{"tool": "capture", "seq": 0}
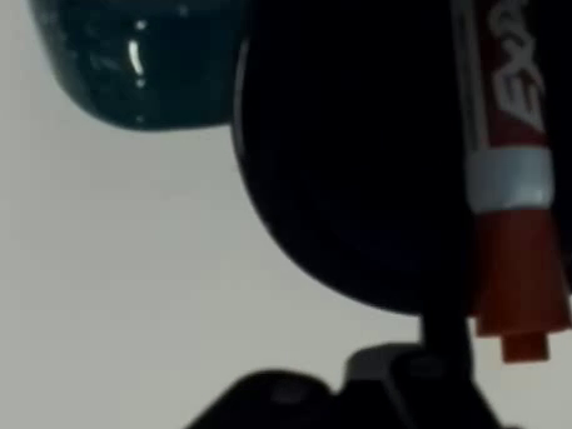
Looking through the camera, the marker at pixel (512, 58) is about 6.7 inches away.
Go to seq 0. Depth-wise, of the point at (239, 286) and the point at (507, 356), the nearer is the point at (507, 356).
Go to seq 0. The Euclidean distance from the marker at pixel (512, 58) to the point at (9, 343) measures 7.2 inches.
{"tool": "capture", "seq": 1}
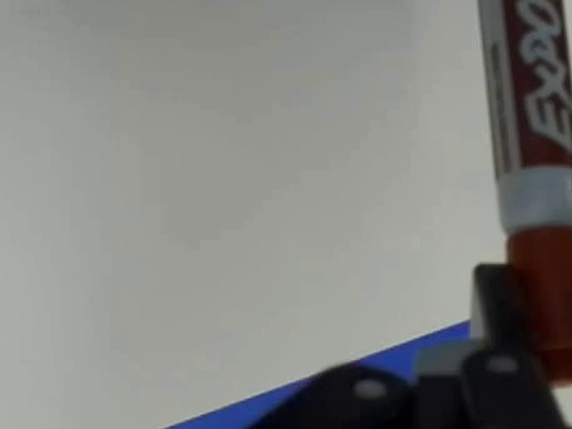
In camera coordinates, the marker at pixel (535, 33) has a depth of 6.9 inches.
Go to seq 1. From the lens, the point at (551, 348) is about 6.1 inches away.
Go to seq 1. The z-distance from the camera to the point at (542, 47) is 6.9 inches.
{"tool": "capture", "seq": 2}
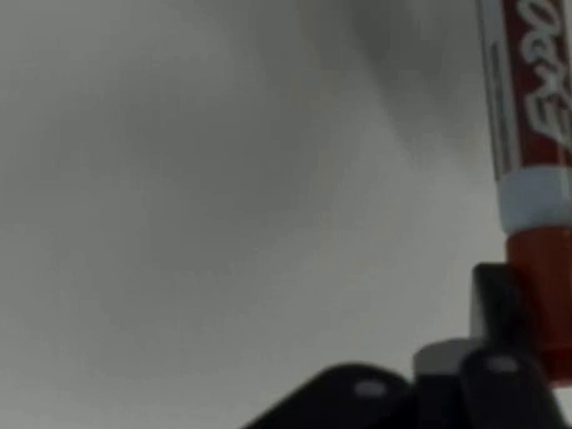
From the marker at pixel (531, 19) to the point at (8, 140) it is 4.4 inches.
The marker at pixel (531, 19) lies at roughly 6.8 inches from the camera.
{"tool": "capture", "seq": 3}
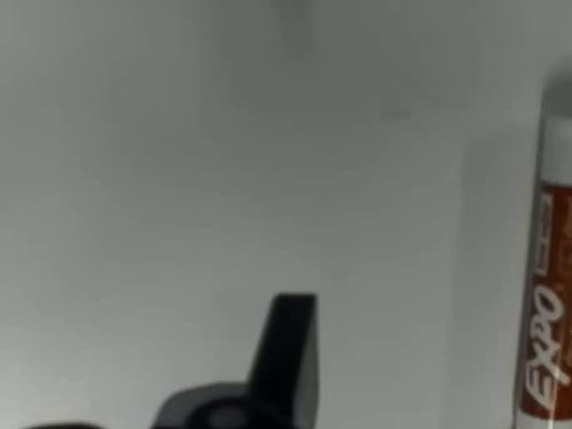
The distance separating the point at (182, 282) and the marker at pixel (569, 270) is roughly 3.9 inches.
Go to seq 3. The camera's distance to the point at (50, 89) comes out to 8.3 inches.
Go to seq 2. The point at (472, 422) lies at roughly 4.2 inches from the camera.
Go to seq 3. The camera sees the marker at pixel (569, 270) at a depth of 9.1 inches.
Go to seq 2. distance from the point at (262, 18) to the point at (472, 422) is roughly 4.9 inches
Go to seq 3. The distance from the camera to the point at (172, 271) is 8.9 inches.
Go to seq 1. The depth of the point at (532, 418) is 4.2 inches.
